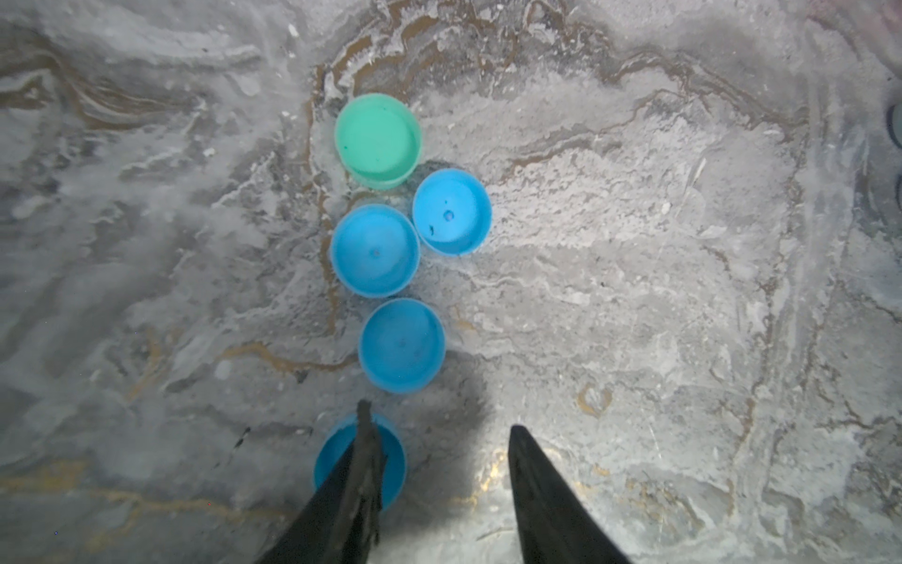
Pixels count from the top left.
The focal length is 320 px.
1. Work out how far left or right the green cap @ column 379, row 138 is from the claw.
Left 2.0 centimetres
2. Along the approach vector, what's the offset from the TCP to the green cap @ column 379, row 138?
4.1 centimetres
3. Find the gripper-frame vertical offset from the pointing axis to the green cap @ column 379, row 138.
Up 7.7 centimetres
